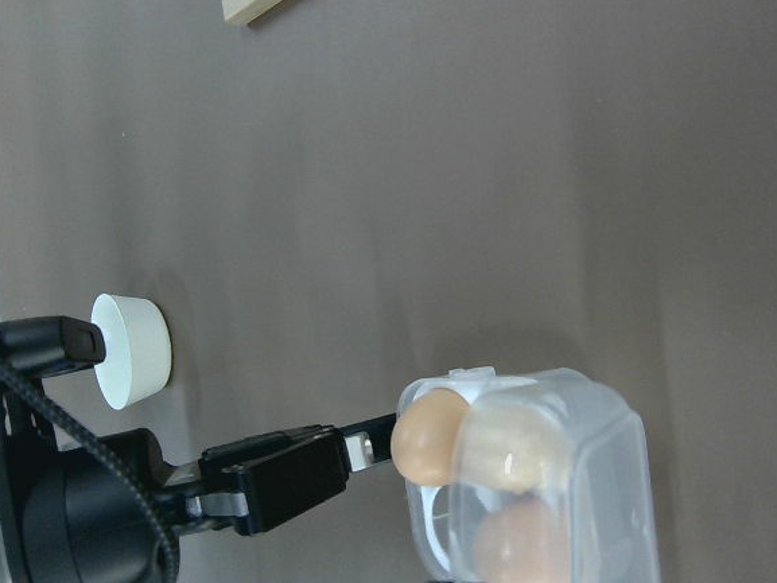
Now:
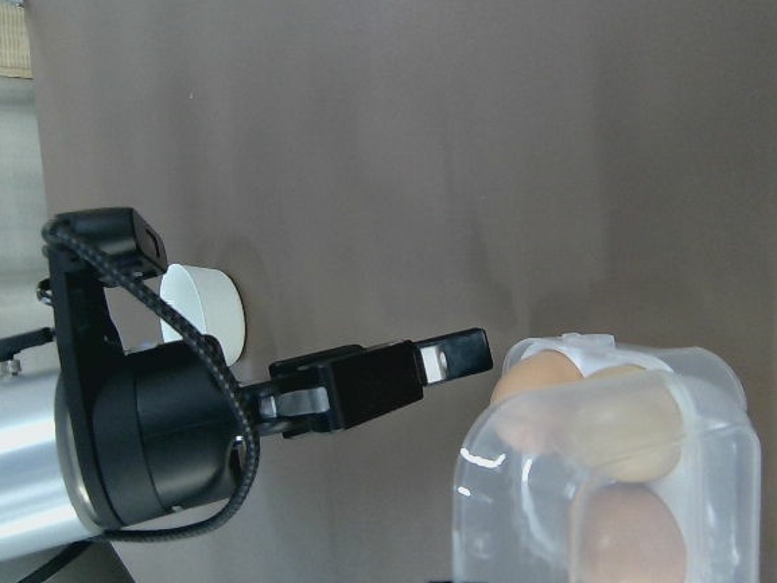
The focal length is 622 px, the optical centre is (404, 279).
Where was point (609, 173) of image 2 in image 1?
[460, 218]
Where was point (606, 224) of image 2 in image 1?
[460, 263]
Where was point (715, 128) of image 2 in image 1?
[535, 183]
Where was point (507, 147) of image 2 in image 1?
[383, 193]
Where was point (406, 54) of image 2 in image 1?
[302, 107]
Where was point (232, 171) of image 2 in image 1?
[159, 207]
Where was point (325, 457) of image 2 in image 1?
hidden
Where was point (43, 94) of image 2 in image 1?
out of view
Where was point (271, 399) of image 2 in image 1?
moved
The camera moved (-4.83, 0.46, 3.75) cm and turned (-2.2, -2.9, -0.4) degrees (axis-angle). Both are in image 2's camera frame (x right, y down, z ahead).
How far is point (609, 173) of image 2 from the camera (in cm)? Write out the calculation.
Match in image 1: (460, 218)
Lens distortion: small
Corrected for the turn = (460, 218) rotated by (2.2, 2.9, 0.4) degrees = (493, 194)
Shift in x = 493 − 609 = -116 px
Pixels from centre = 493 − 404 = 89 px
Depth = (focal length × move right − pixels from centre × move ahead) / shift = (622 × (-4.83) − 89 × 3.75) / (-116) = (-3004.26 − 333.75) / (-116) = -3338.01 / (-116) = 28.8 cm
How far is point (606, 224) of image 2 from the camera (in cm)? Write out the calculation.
Match in image 1: (460, 263)
Lens distortion: small
Corrected for the turn = (460, 263) rotated by (2.2, 2.9, 0.4) degrees = (492, 239)
Shift in x = 492 − 606 = -114 px
Pixels from centre = 492 − 404 = 88 px
Depth = (focal length × move right − pixels from centre × move ahead) / shift = (622 × (-4.83) − 88 × 3.75) / (-114) = (-3004.26 − 330) / (-114) = -3334.26 / (-114) = 29.2 cm
